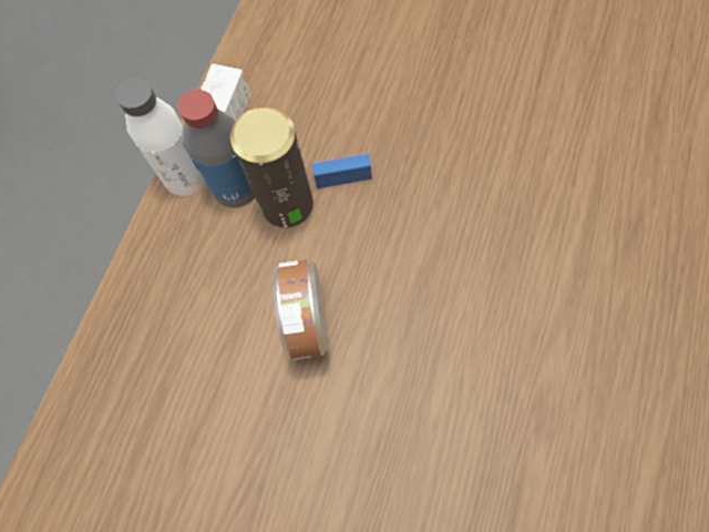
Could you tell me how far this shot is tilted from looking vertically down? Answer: 22°
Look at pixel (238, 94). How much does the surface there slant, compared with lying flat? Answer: 89°
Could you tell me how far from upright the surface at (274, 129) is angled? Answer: 90°
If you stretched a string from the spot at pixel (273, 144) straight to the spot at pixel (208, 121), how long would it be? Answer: 6.0 cm
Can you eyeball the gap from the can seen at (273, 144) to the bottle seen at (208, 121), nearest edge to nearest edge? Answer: 0.8 cm
